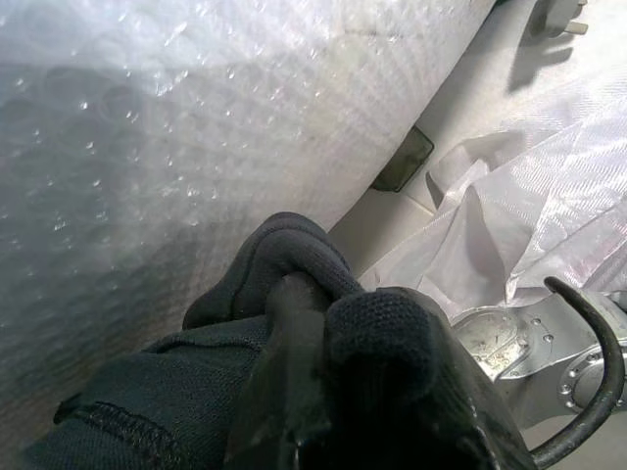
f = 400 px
How far does point (x=254, y=239) lie from the point of view of this shot? Roughly is fine. Write numbers in words. one hundred eight millimetres
Need the farther of point (x=38, y=254) and point (x=414, y=251) from the camera. point (x=414, y=251)
Which one is closer up, the dark cloth @ (x=294, y=322) or point (x=21, y=318)? the dark cloth @ (x=294, y=322)
Point (x=333, y=204) — depth? Roughly is fine. Write numbers in words. two hundred thirty-seven millimetres
What depth would a depth sensor at the camera report for point (x=292, y=304)? Roughly is fine. Write numbers in words. ninety millimetres
what is distance between point (x=254, y=239) and the dark cloth @ (x=294, y=322)
Roughly is fine. Write numbers in words. thirty-six millimetres
Tell me how far into the scene point (x=136, y=119) sits, measured from the camera. Roughly is fine. Write numbers in words. eighty-seven millimetres
